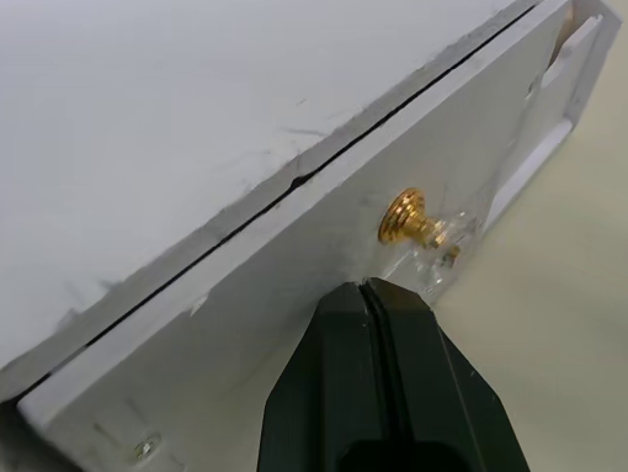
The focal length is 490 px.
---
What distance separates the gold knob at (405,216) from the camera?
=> approx. 9.3 cm
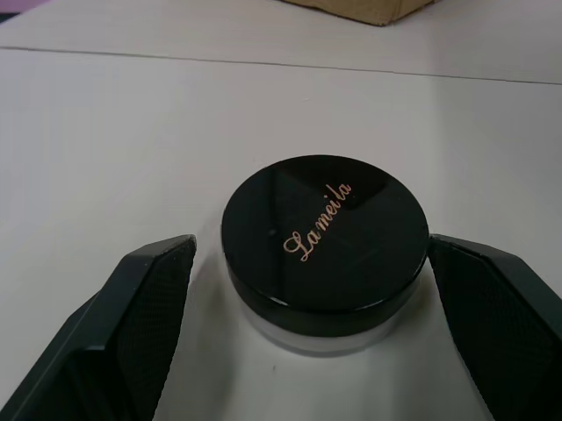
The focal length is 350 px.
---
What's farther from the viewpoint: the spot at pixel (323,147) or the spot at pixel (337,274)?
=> the spot at pixel (323,147)
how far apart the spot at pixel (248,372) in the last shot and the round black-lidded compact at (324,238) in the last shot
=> approx. 4.1 cm
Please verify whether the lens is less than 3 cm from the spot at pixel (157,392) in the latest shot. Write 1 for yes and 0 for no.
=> 0
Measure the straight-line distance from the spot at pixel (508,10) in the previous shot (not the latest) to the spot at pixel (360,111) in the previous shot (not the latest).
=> approx. 5.6 cm
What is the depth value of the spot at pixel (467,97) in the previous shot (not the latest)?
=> approx. 10.1 cm
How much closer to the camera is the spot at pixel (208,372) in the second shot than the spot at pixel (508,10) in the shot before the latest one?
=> 2.3 cm
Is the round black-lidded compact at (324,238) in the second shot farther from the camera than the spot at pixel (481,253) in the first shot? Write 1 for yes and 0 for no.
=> 0
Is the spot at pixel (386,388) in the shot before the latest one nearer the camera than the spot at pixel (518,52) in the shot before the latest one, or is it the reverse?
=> the spot at pixel (386,388) in the shot before the latest one
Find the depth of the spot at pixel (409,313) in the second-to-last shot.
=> approx. 8.0 cm
